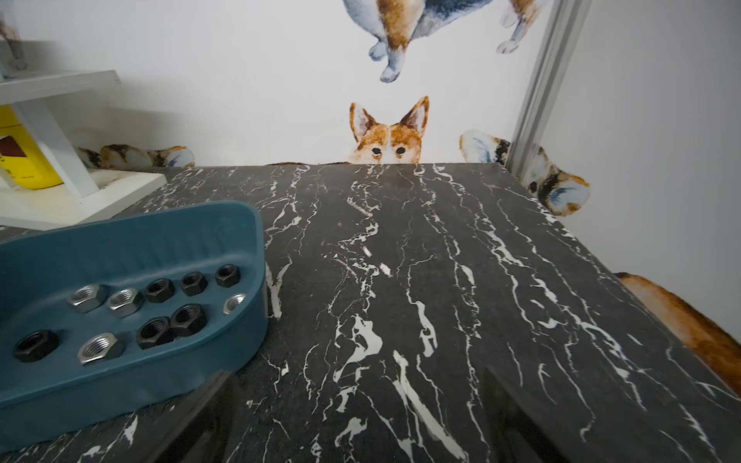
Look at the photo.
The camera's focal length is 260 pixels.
the storage box located at 120,385 forward distance from tips along the tool axis (millimeters): 41
end effector lateral offset to the storage box located at 120,385 (millimeters; count left as positive): 150
up-down alignment to the storage box located at 120,385, tool frame (millimeters; count up as positive): -63
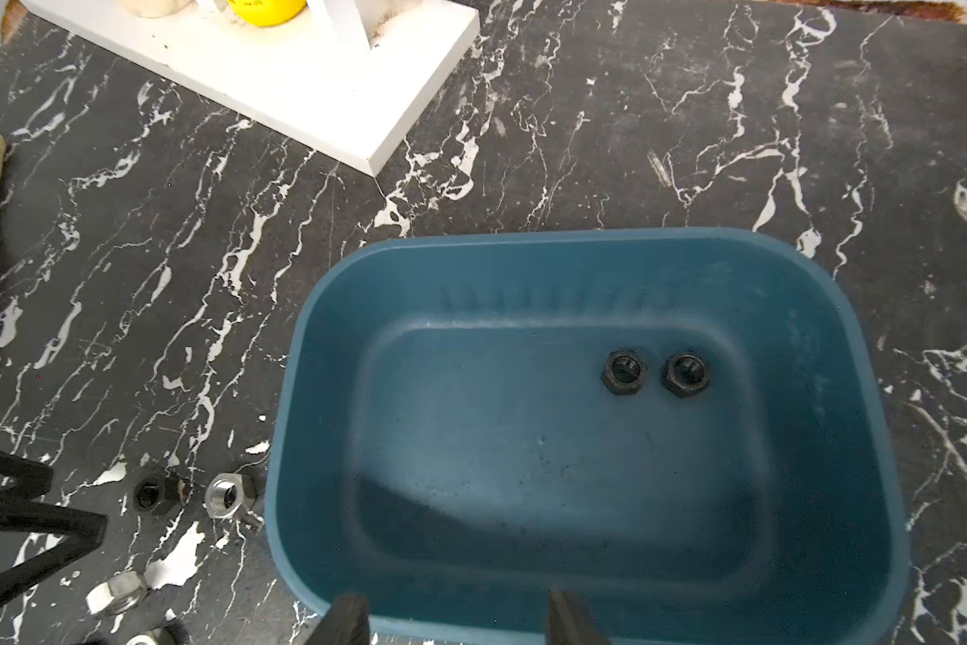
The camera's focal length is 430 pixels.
the dark blue-green plastic storage box located at 525,238 forward distance from tips along the tool axis (millimeters): 151
end effector lateral offset to the dark blue-green plastic storage box located at 525,238 (millimeters; positive means left): -31
up-down alignment to the dark blue-green plastic storage box located at 525,238, tool frame (millimeters; use signs: + is up): 46
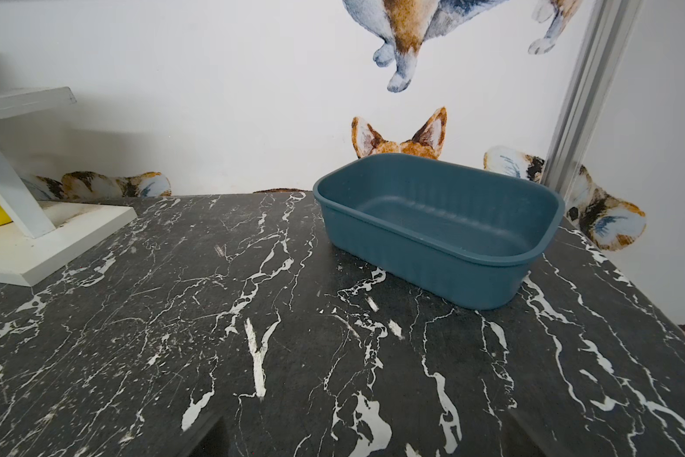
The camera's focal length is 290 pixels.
the storage box located at 438,225 forward distance from tips along the tool axis (millimeters): 298
end effector lateral offset to the storage box located at 438,225 (millimeters; use signs: + is left): -93
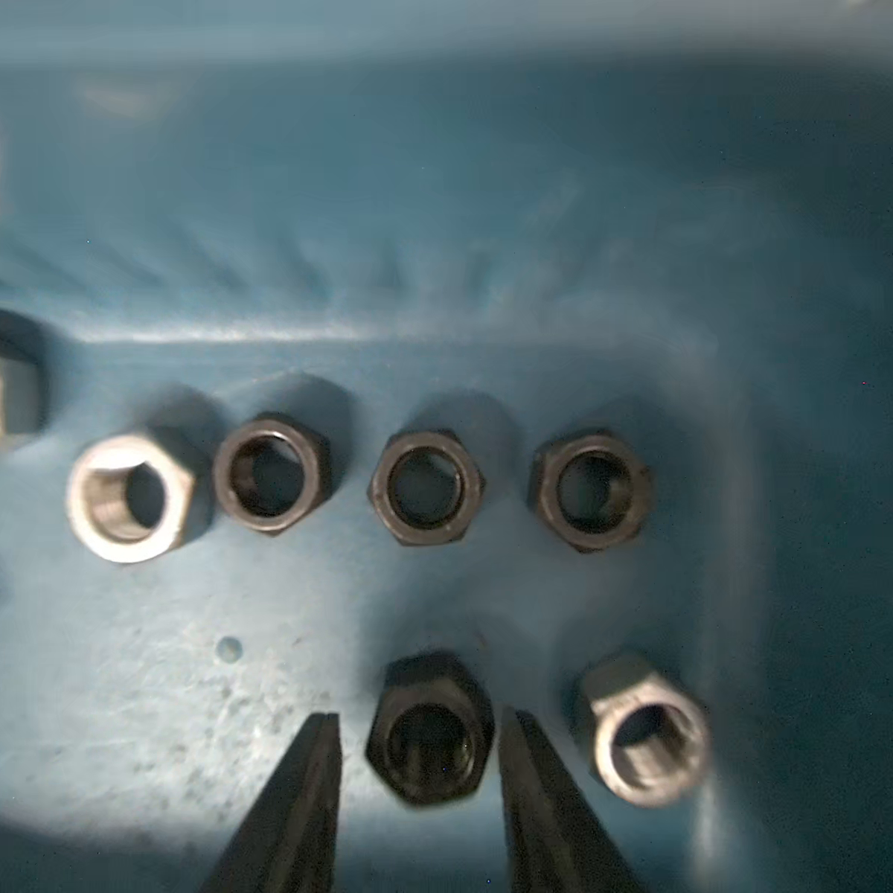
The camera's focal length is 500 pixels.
end effector lateral offset to the box located at 889,348 (millimeters; count left as positive): -62
